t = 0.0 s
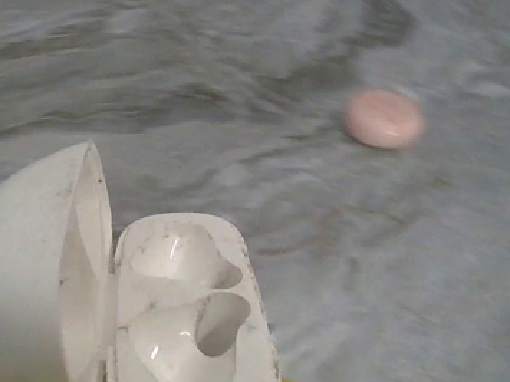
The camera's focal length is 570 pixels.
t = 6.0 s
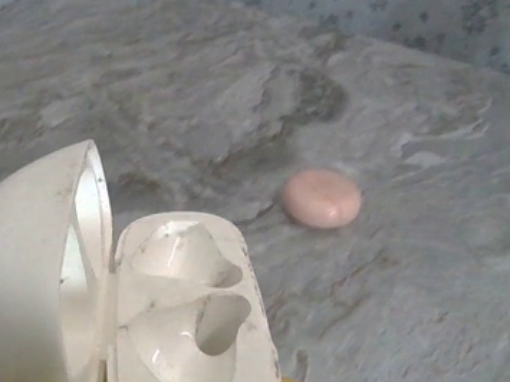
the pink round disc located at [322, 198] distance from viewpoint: 14.0 inches
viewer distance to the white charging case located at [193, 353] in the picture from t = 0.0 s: 2.8 inches
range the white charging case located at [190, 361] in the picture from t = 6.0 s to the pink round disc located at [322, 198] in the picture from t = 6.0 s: 11.8 inches
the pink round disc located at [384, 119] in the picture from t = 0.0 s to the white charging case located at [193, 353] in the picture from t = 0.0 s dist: 12.6 inches
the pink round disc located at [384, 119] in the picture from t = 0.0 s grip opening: 2.0 inches
